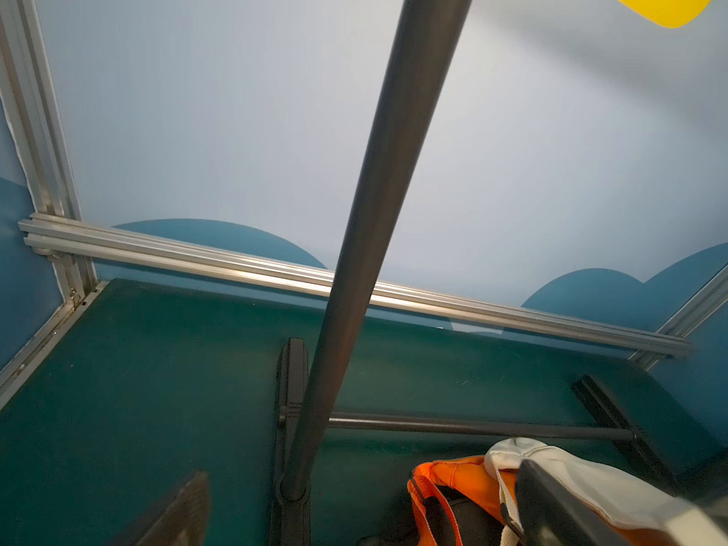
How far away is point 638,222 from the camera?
56.2cm

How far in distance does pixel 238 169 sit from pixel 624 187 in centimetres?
60.1

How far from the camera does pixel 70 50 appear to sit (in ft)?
1.066

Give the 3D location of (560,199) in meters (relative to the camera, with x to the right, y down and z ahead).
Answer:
(0.320, -0.110, 0.513)

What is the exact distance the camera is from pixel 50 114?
345mm

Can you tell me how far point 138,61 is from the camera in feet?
1.108

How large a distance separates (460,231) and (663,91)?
312 mm

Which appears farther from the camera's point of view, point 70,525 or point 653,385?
point 653,385

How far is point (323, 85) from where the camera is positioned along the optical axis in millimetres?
378

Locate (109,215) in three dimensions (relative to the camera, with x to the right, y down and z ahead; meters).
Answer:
(-0.341, -0.071, 0.412)

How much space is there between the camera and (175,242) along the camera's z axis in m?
0.410

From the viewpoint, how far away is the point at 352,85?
15.06 inches

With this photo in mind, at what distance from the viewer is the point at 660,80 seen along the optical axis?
441mm

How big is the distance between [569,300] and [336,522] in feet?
1.987

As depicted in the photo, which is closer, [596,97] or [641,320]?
[596,97]

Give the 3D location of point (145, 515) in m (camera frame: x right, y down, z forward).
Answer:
(-0.050, 0.052, 0.065)

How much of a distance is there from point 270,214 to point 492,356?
0.455 m

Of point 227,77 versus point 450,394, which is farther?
point 450,394

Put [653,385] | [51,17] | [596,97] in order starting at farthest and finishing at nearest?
[653,385], [596,97], [51,17]

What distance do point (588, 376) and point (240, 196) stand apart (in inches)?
25.96

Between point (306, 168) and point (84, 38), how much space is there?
0.800 feet

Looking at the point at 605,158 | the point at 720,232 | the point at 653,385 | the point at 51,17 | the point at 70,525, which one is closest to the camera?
the point at 70,525

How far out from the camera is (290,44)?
0.353 m
